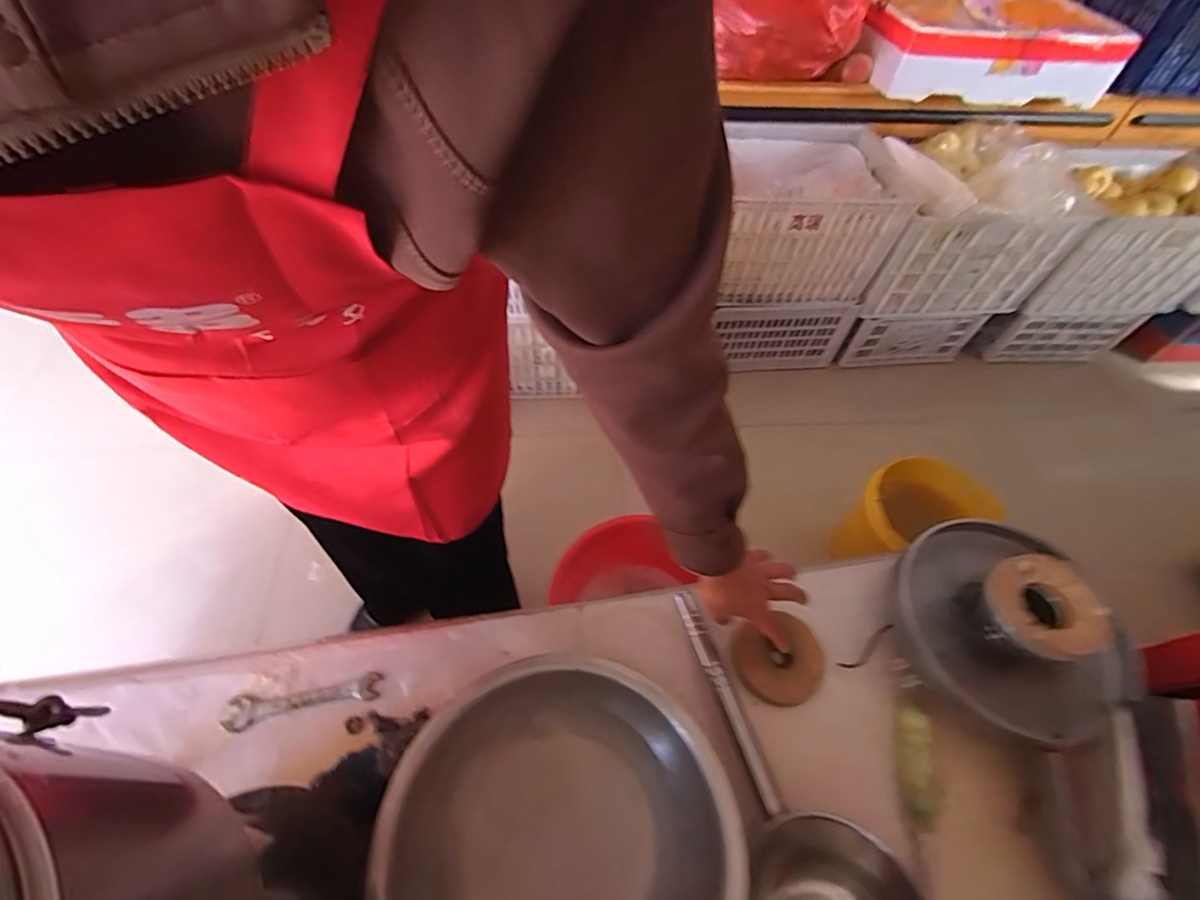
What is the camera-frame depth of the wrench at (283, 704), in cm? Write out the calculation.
Opposite edges: (221, 717), (384, 677)
Real size across the line of sight ≈ 18.5 cm
Size in pixels = √((384 - 221)² + (717 - 677)²) = 168 px
Focal length ≈ 520 px
Distance from the camera = focal length · real size / size in pixels = 520 · 18.5 / 168 = 57.3 cm
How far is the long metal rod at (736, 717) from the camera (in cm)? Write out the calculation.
Opposite edges: (680, 591), (778, 816)
Real size across the line of sight ≈ 27.1 cm
Size in pixels = √((778 - 680)² + (816 - 591)²) = 245 px
Distance from the camera = focal length · real size / size in pixels = 520 · 27.1 / 245 = 57.5 cm
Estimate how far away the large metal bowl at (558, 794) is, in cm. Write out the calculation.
Opposite edges: (373, 831), (745, 831)
Real size across the line of sight ≈ 34.6 cm
Size in pixels = 745 - 373 = 372 px
Distance from the camera = focal length · real size / size in pixels = 520 · 34.6 / 372 = 48.4 cm
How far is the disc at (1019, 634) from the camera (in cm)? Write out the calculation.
Opposite edges: (920, 534), (1095, 738)
Real size across the line of sight ≈ 29.7 cm
Size in pixels = √((1095 - 920)² + (738 - 534)²) = 269 px
Distance from the camera = focal length · real size / size in pixels = 520 · 29.7 / 269 = 57.4 cm
